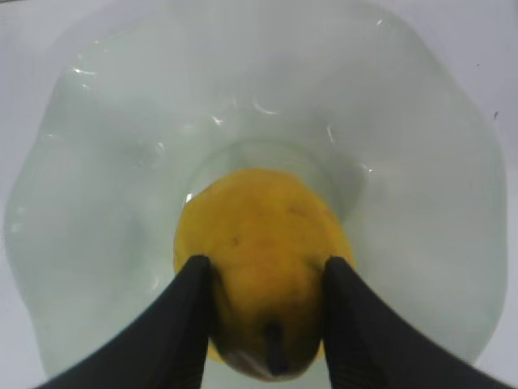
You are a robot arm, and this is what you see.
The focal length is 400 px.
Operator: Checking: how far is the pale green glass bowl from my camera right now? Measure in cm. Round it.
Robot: 22
